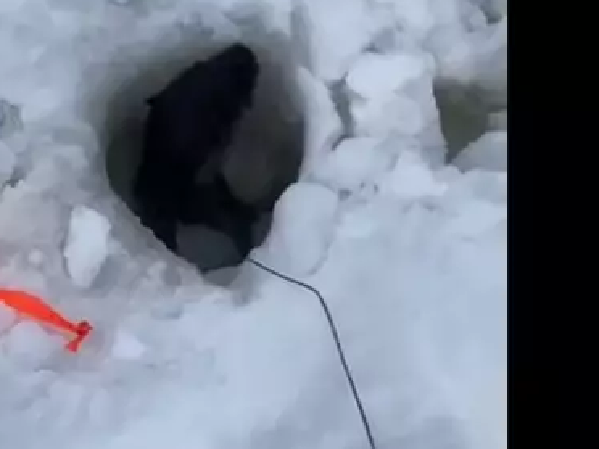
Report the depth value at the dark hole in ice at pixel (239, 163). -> 1.89 m.
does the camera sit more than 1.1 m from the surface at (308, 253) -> Yes.
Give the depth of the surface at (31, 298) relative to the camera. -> 1.86 m.
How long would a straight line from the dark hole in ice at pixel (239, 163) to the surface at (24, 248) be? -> 0.27 m.
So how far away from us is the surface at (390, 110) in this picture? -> 1.90 m.
